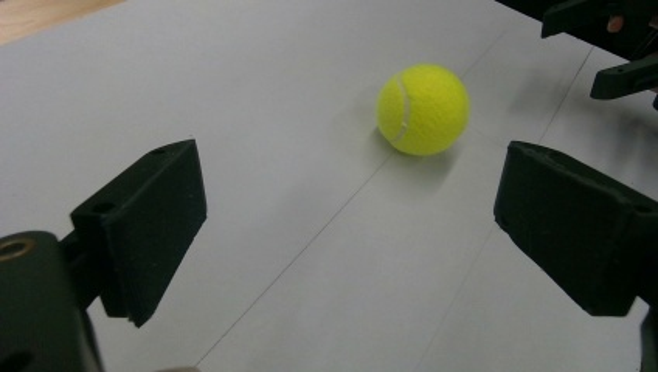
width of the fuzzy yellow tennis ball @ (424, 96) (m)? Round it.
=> I'd say 0.06 m.
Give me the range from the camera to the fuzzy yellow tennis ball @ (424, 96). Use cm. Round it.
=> Somewhere near 22 cm.
